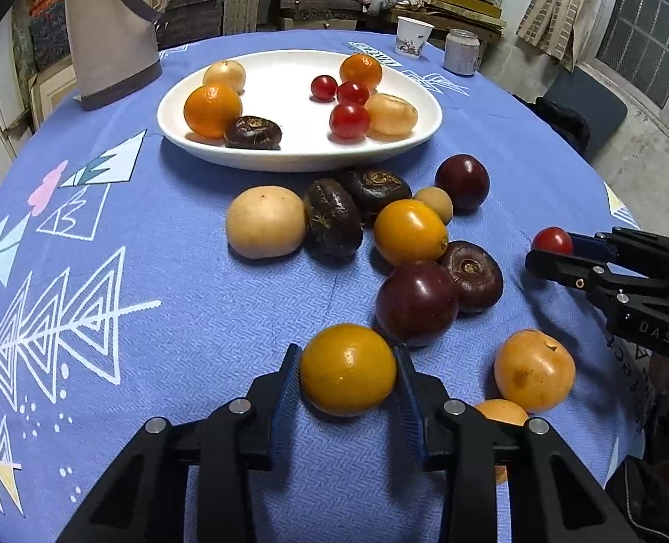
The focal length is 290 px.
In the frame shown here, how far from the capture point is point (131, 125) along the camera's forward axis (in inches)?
9.45

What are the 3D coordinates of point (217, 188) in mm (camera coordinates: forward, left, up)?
(186, 82, 59)

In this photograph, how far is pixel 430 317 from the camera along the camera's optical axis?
0.116 m

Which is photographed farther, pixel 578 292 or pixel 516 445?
pixel 578 292

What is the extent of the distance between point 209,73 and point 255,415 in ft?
0.995

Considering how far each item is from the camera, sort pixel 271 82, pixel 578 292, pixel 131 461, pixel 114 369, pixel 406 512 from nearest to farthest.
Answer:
pixel 131 461
pixel 406 512
pixel 114 369
pixel 578 292
pixel 271 82

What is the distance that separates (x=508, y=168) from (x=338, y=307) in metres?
0.238

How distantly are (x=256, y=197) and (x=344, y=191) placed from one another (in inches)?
1.76

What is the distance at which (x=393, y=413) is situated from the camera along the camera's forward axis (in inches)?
4.62

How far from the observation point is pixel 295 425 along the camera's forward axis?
11.1 cm

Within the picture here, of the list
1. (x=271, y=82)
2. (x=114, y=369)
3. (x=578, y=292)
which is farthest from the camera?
(x=271, y=82)

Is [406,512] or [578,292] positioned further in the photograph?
[578,292]

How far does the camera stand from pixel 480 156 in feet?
0.810

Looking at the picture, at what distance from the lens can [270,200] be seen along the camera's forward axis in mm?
141

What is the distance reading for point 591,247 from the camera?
135mm

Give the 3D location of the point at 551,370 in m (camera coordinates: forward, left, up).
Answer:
(0.097, -0.097, -0.044)

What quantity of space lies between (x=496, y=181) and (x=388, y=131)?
11.0 cm

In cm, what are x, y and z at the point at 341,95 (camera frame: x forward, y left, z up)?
(23.3, -0.5, 16.4)

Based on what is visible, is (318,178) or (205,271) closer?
(205,271)

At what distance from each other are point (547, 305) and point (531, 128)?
0.340 metres

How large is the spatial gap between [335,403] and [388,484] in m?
0.049

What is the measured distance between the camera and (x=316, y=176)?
0.198m

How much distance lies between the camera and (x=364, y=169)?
17.2cm
